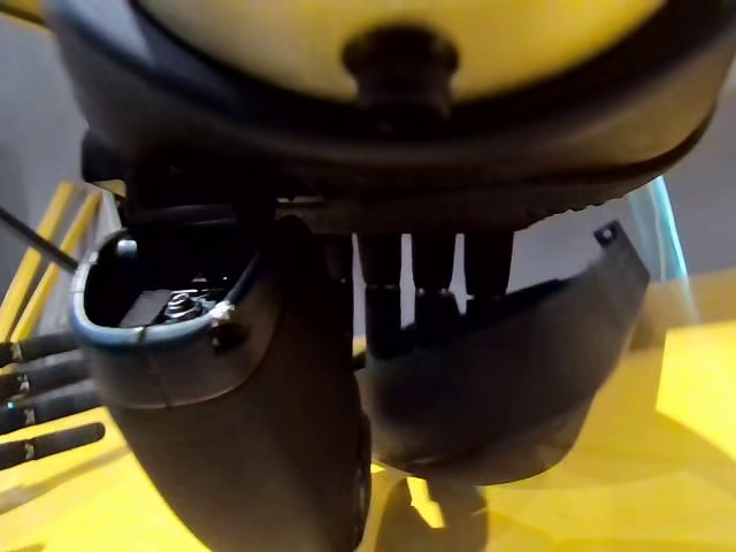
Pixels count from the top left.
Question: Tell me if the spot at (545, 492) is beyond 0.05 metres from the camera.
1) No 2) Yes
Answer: 2

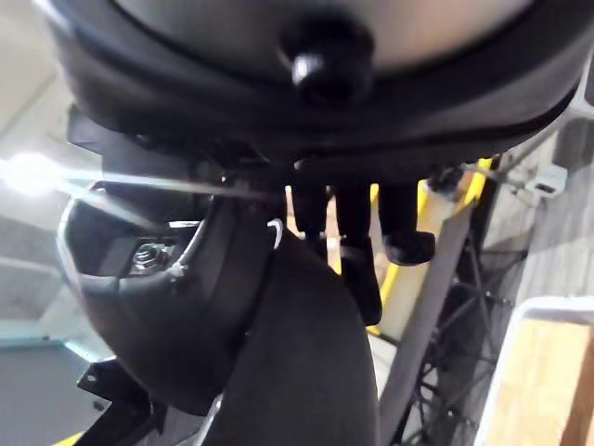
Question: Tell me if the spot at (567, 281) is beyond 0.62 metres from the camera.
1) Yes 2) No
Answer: 1

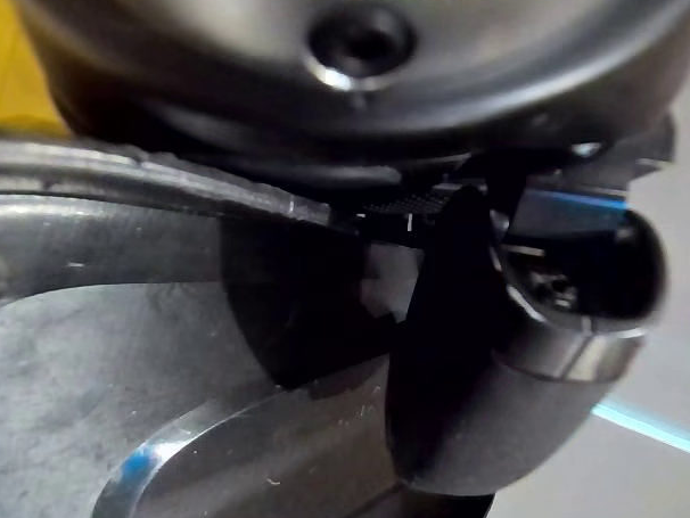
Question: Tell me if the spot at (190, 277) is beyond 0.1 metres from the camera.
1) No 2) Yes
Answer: 1

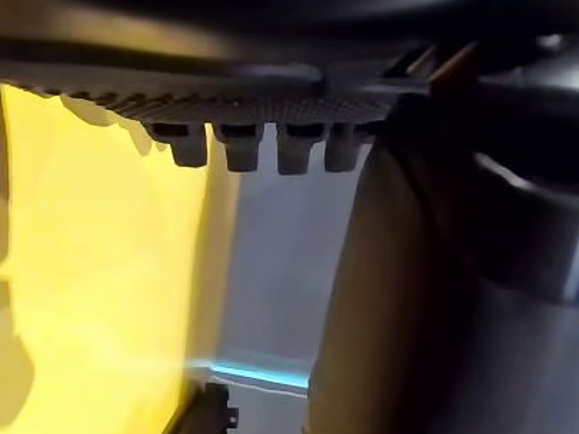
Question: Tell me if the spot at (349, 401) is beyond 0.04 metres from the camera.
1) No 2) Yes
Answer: 2

